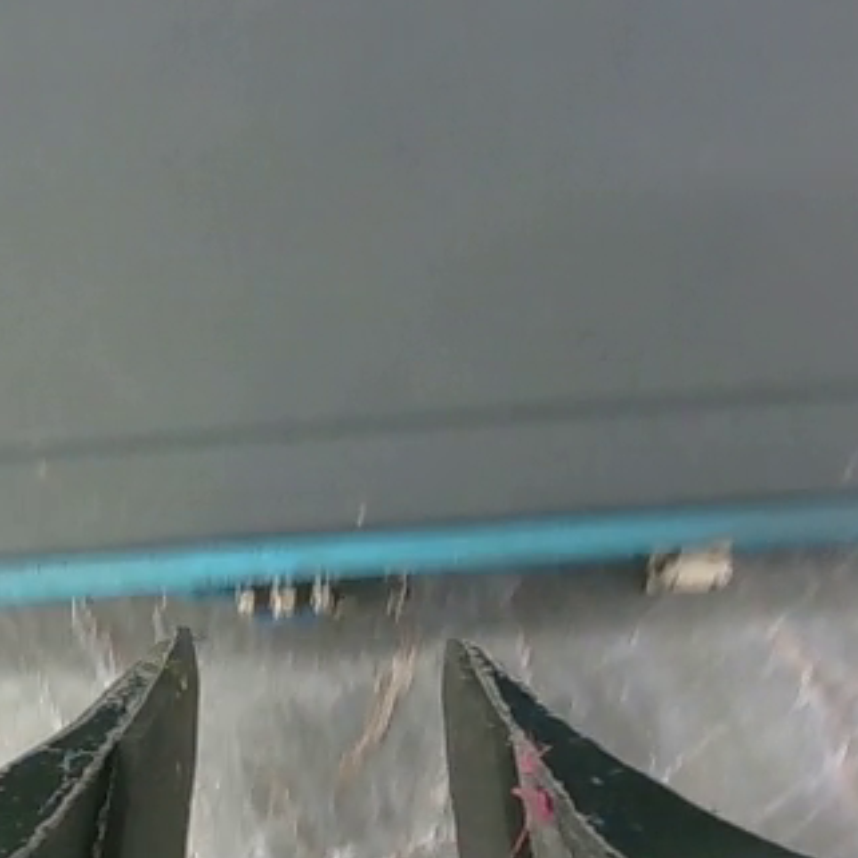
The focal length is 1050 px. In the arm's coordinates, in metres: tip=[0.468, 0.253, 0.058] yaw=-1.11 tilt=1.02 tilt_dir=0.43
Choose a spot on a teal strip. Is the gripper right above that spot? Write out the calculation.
Teal strip: at (183, 570)
Where the gripper would land: (312, 683)
Offset right in the picture ≈ -0.020 m
Offset up in the picture ≈ 0.016 m
Picture right, in the arm's axes = (cos(yaw), sin(yaw)) = (cos(-1.11), sin(-1.11)) = (0.445, -0.896)
Picture up, in the arm's axes = (-sin(yaw), cos(yaw)) = (0.896, 0.445)
Move = offset right × picture right + offset up × picture up = -0.020 × (0.445, -0.896) + 0.016 × (0.896, 0.445) = (0.005, 0.025) m
Goal = tip + move = (0.468, 0.253) + (0.005, 0.025) = (0.473, 0.278) m
Length of the move = √(0.005² + 0.025²) = 0.025 m
Lined up (within 0.02 m)? 0.025 ≥ 0.02, so no
